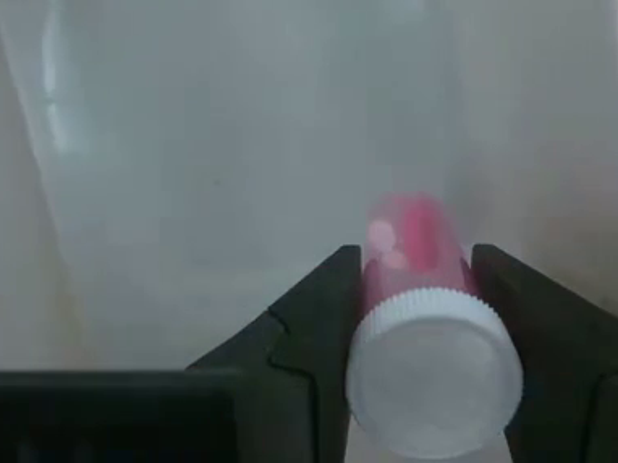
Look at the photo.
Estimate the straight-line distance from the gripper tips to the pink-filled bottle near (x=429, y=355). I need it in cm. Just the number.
3.8
